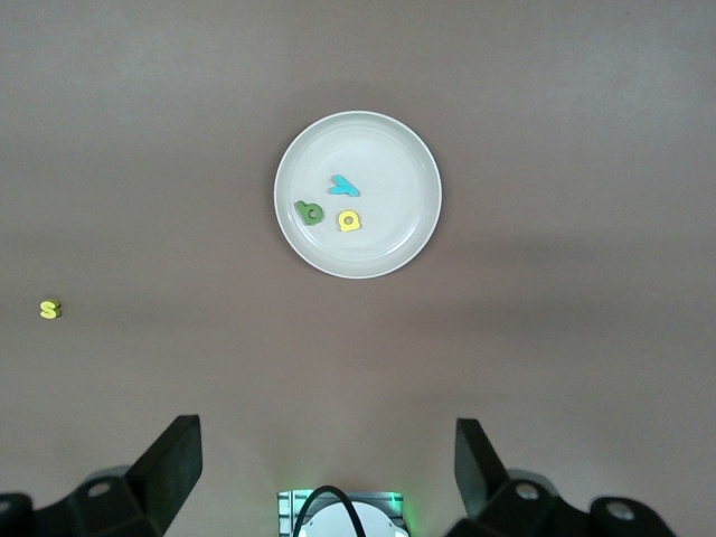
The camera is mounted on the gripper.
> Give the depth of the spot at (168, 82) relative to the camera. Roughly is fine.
Around 49 cm.
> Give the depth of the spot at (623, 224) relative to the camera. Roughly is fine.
Around 55 cm.
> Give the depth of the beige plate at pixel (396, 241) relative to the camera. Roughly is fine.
Around 54 cm.
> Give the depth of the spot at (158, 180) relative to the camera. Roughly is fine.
Around 53 cm.
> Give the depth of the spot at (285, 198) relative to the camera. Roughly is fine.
Around 52 cm.
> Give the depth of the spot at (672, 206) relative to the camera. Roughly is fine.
Around 54 cm.
